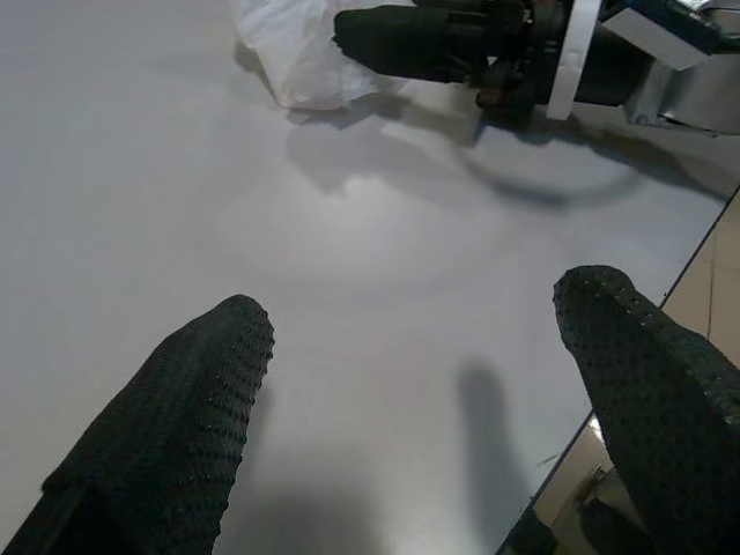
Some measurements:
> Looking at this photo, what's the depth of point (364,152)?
7.8 inches
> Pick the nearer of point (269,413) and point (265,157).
point (269,413)
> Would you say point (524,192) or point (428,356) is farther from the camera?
point (524,192)
